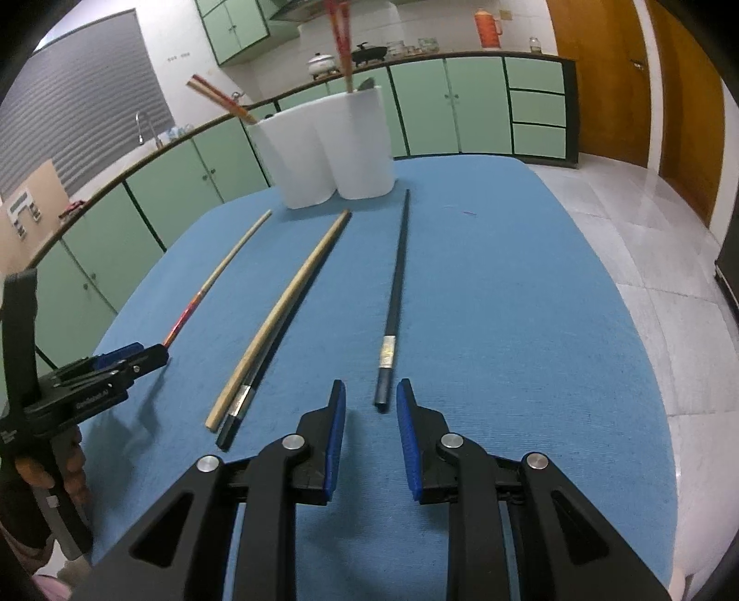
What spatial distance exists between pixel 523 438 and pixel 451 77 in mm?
1925

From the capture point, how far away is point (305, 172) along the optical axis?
28.6cm

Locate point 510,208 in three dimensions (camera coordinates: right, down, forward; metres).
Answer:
(0.127, -0.096, 0.221)

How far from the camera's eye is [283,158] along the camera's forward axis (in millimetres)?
270

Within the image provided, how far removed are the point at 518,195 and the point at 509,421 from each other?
225 millimetres

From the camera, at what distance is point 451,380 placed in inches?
5.13

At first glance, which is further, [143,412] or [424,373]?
[143,412]

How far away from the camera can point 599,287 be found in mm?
140

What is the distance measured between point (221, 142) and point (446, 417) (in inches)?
75.91

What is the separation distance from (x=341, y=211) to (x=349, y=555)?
0.293 m

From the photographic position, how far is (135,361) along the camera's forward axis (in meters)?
0.155

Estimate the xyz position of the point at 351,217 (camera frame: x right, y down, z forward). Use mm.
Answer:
(-18, -96, 270)

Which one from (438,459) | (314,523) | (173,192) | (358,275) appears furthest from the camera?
(173,192)

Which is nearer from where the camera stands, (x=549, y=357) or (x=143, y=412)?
(x=549, y=357)

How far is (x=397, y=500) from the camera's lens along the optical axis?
9.8 cm

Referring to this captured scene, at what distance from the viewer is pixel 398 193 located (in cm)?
28.8

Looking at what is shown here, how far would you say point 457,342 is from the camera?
144mm
